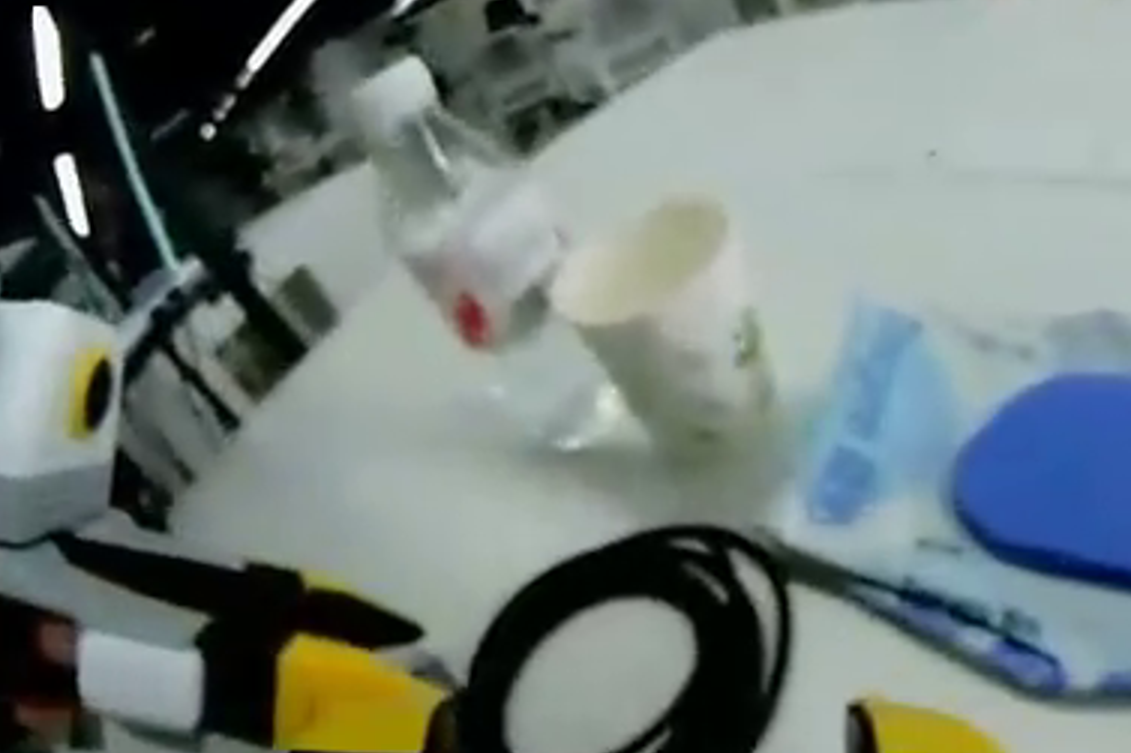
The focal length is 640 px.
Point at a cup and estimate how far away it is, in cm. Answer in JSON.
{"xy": [706, 352], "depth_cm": 19.8}
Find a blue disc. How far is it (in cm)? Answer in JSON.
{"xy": [1120, 481], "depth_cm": 14.4}
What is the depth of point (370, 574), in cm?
28.2
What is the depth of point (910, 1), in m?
0.679
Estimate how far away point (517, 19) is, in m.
2.917
